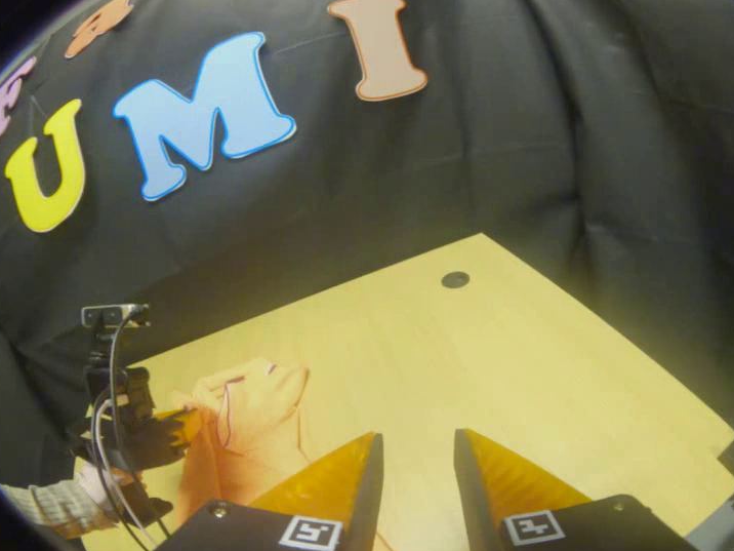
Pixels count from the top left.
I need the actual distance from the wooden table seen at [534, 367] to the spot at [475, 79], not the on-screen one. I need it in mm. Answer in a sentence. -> The estimated distance from the spot at [475, 79] to the wooden table seen at [534, 367] is 673 millimeters.
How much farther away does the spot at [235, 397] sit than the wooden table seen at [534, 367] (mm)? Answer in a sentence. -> Subtracting the depth of the wooden table seen at [534, 367] from that of the spot at [235, 397] gives 88 millimeters.
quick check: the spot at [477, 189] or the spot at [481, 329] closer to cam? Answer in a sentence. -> Of the spot at [477, 189] and the spot at [481, 329], the lower depth value goes to the spot at [481, 329].
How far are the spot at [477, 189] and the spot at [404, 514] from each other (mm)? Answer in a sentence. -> Between the spot at [477, 189] and the spot at [404, 514], the distance is 726 millimeters.
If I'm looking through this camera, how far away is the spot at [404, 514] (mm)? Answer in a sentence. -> The range from the camera to the spot at [404, 514] is 234 millimeters.
